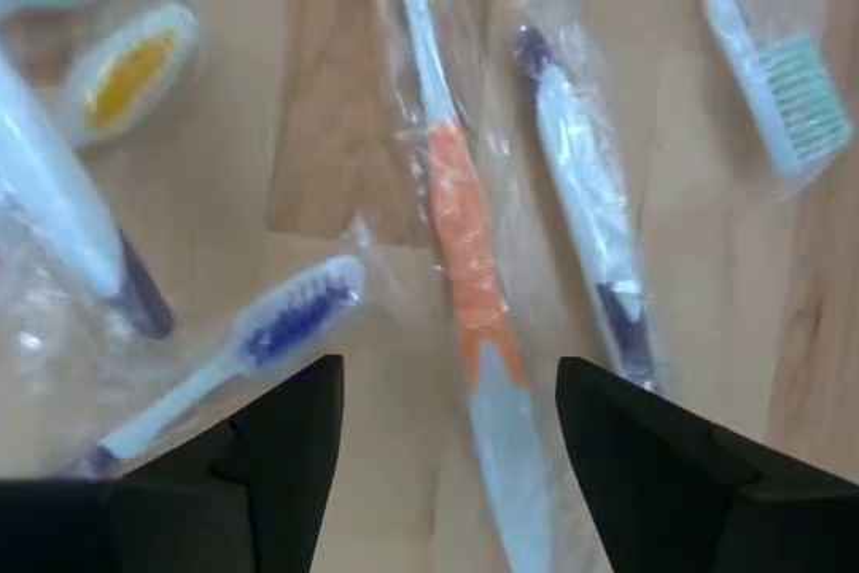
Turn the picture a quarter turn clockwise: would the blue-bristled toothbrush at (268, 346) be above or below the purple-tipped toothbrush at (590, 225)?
above
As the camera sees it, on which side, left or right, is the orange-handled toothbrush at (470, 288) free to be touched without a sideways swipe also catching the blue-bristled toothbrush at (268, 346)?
right
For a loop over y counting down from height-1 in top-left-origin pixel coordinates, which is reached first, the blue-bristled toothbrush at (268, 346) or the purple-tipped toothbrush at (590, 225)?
the blue-bristled toothbrush
